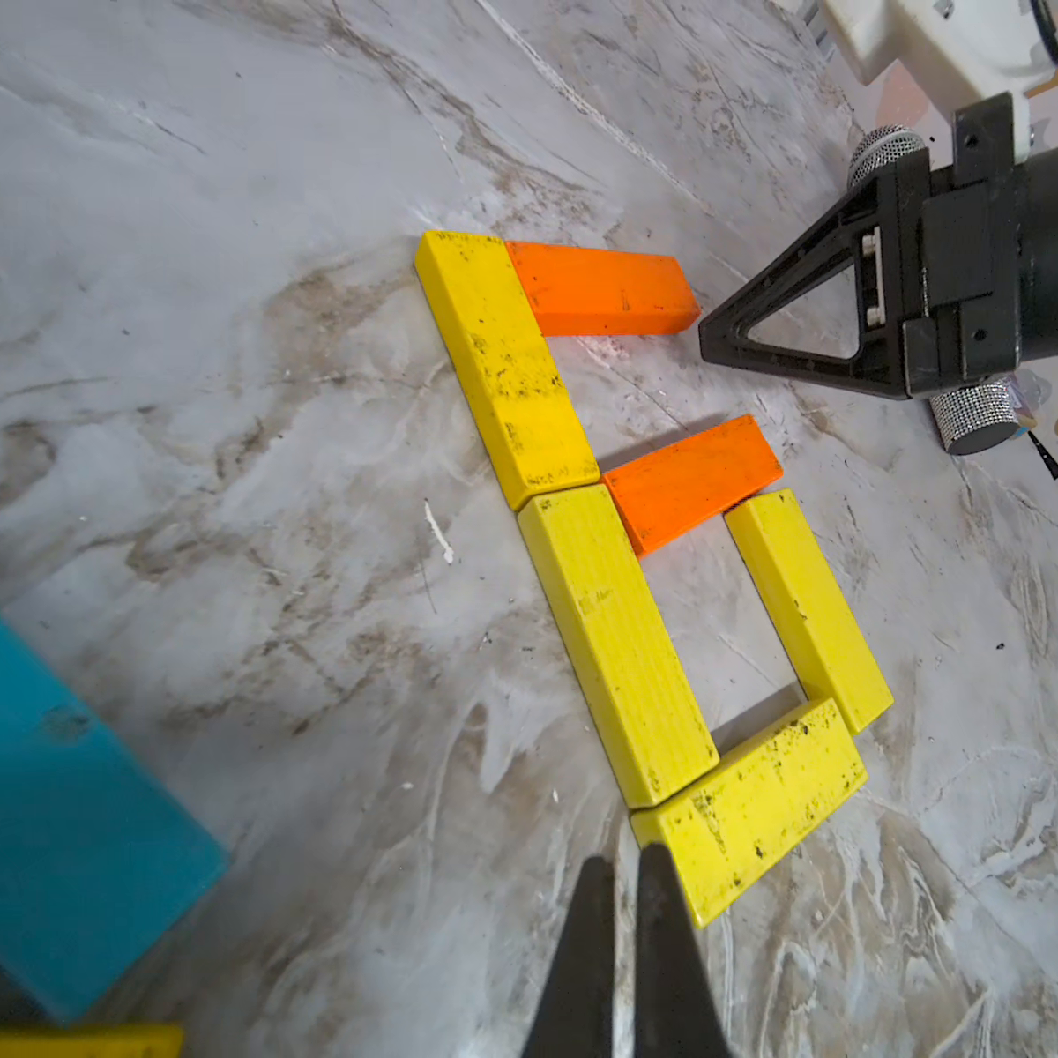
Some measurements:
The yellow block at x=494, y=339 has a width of 0.032 m.
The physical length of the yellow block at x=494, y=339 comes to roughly 0.089 m.
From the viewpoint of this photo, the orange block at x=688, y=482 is 0.215 m away.
